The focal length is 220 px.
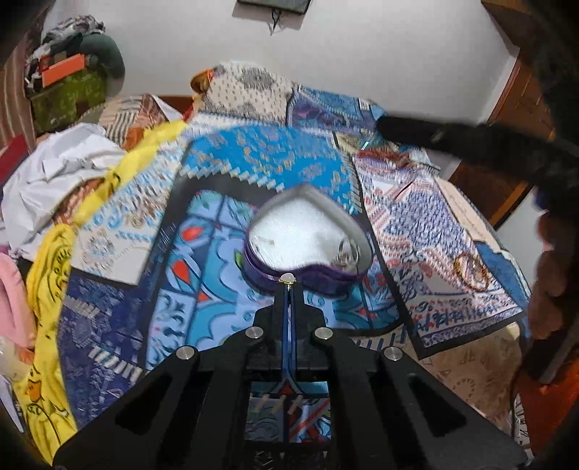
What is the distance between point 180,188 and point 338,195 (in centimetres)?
18.3

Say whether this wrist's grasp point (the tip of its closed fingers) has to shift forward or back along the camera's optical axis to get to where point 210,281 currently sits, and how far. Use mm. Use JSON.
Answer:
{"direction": "forward", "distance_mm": 25}

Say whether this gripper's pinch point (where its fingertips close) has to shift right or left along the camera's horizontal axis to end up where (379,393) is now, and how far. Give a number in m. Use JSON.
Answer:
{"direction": "right", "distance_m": 0.030}

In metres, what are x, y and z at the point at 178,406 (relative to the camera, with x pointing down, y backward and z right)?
(0.048, -0.042, -0.031)

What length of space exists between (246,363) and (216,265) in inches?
4.24

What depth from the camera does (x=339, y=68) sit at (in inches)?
44.28

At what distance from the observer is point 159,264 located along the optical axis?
0.153 metres

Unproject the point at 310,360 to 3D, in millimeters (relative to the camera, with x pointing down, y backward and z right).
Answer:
(45, -69, 7)

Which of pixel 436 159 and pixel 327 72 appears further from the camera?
pixel 436 159

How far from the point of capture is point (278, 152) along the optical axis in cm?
28.3

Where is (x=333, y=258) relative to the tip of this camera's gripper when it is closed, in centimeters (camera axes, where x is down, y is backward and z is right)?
(-1.6, -3.6, 3.3)

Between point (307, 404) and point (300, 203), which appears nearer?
point (307, 404)

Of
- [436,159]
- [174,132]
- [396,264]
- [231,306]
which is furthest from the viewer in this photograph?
[436,159]

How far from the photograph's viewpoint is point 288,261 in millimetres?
156

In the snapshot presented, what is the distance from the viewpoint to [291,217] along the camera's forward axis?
0.621 ft

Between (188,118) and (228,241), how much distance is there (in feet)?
1.648

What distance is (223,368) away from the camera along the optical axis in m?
0.060

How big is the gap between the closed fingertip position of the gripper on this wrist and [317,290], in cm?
4.6

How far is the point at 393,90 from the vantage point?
4.076 ft

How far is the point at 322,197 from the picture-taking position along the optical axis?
0.202 metres

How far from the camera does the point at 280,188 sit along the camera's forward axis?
23.2 cm

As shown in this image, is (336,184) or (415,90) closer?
(336,184)

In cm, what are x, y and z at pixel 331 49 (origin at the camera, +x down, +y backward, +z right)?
(-114.4, -101.8, 25.5)

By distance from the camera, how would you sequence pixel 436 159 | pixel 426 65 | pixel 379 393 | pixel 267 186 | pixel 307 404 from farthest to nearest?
pixel 436 159 > pixel 426 65 > pixel 267 186 > pixel 307 404 > pixel 379 393

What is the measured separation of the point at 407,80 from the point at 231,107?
1.462 meters

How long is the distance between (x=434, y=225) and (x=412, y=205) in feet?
0.175

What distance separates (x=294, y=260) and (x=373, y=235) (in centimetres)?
12.2
